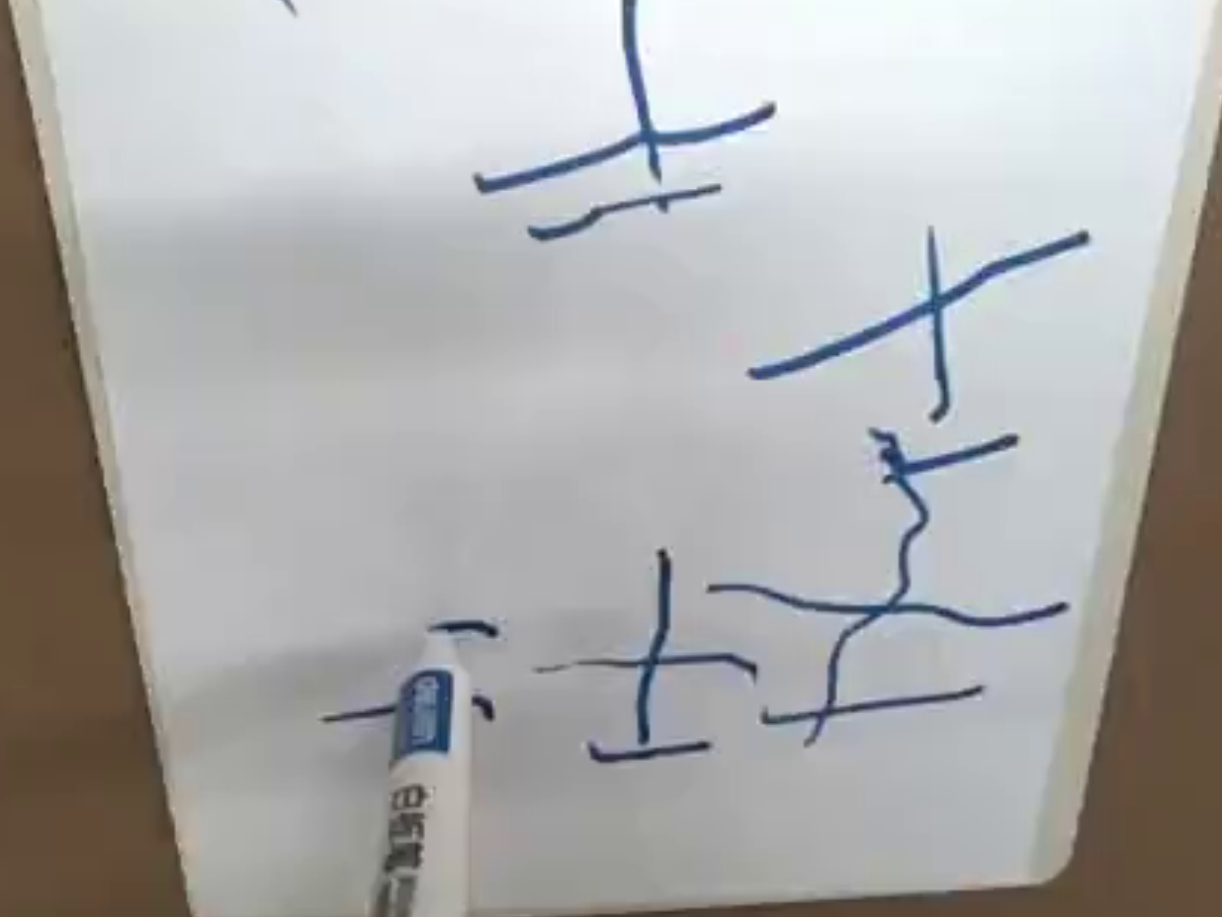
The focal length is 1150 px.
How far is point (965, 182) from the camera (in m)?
0.22
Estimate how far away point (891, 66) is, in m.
0.21
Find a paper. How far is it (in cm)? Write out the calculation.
Position in the image: (656, 298)
Opposite edges: (99, 416), (1155, 416)
Apparent span = 1155 − 99 = 1056 px
Actual span ≈ 21.9 cm
Depth = focal length × actual span ÷ apparent span = 1150 × 21.9 ÷ 1056 = 23.8 cm
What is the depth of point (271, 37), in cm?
20.4
